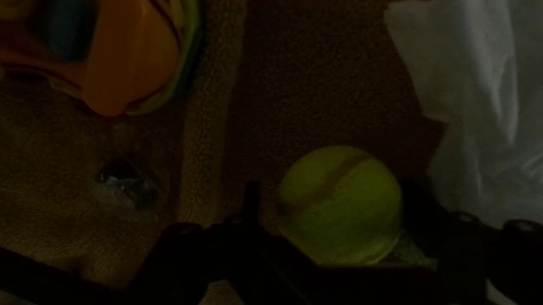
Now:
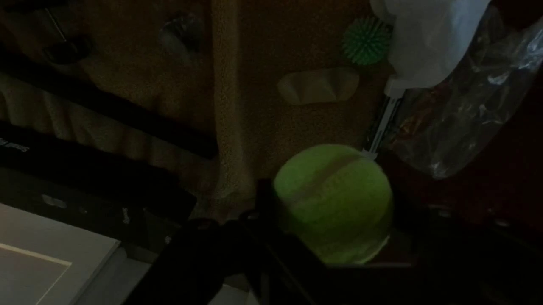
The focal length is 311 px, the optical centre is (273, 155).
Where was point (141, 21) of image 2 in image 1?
[64, 156]
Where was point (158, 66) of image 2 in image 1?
[87, 218]
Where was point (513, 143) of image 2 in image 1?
out of view
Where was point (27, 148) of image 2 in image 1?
out of view
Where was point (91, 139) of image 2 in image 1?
out of view
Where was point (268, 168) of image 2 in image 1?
out of view
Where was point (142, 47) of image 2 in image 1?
[64, 188]
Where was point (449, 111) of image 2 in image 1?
out of view
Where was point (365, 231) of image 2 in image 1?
moved
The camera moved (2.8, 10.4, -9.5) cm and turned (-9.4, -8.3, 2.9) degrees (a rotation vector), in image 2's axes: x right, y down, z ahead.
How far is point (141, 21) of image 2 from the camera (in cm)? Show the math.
In image 1: (64, 156)
Lens distortion: small
Without the rotation = (64, 156) rotated by (9.4, 8.3, -2.9) degrees = (121, 115)
Parallax in y = 115 - 21 = 94 px
Pixels from centre = 115 - 155 = -40 px
Depth = (focal length · move down - pixels from centre · move ahead) / parallax = (311 · 10.4 - (-40) · (-9.5)) / 94 = (3234.4 - 380) / 94 = 2854.4 / 94 = 30.4 cm
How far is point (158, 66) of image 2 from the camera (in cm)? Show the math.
In image 1: (87, 218)
Lens distortion: small
Without the rotation = (87, 218) rotated by (9.4, 8.3, -2.9) degrees = (149, 171)
Parallax in y = 171 - 66 = 105 px
Pixels from centre = 171 - 155 = 16 px
Depth = (focal length · move down - pixels from centre · move ahead) / parallax = (311 · 10.4 - 16 · (-9.5)) / 105 = (3234.4 - (-152)) / 105 = 3386.4 / 105 = 32.3 cm
